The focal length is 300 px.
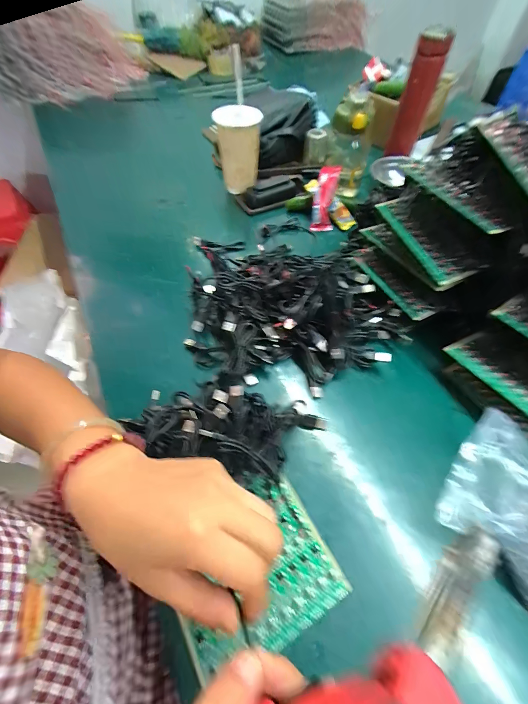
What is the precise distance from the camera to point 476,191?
358 millimetres

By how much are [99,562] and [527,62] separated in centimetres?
227.2

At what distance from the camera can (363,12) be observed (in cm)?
130.8

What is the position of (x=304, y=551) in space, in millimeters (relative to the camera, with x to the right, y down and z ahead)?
(39, 196, 295)

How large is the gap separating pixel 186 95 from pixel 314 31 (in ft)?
2.381

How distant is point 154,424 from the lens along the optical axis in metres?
0.330

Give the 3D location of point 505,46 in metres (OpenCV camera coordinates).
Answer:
(1.393, -1.760, 1.734)

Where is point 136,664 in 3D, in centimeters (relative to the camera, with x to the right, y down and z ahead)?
(-12.6, 30.9, 29.7)

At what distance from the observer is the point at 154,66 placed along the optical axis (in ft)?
3.261

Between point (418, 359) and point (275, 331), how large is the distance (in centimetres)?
20.5

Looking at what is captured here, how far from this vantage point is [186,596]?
0.561ft

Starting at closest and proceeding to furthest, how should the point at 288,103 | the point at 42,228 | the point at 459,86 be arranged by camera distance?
the point at 288,103 < the point at 42,228 < the point at 459,86

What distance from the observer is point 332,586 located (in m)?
0.280

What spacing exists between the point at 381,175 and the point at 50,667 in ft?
2.994

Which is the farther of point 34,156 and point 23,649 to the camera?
point 34,156

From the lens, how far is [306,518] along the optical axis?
311mm

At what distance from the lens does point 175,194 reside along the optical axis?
3.598 ft

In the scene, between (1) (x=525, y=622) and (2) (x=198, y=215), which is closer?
(1) (x=525, y=622)

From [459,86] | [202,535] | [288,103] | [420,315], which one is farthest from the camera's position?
[459,86]

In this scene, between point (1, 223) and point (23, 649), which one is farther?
point (1, 223)

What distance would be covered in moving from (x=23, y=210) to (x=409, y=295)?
1.248 m

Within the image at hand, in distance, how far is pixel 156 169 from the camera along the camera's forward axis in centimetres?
100.9

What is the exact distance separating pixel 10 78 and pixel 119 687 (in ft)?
4.178
